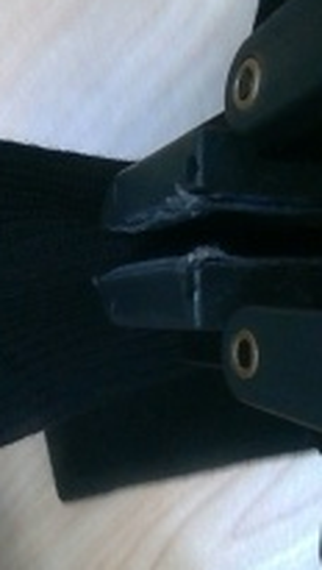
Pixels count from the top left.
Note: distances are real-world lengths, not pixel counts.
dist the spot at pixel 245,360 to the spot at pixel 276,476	11 cm
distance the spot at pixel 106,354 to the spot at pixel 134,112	10 cm
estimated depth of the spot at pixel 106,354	11 cm
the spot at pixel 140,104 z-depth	18 cm
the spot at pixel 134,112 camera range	18 cm
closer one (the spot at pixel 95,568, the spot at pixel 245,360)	the spot at pixel 245,360
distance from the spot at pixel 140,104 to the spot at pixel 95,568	15 cm
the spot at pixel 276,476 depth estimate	17 cm
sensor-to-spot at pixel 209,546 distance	18 cm
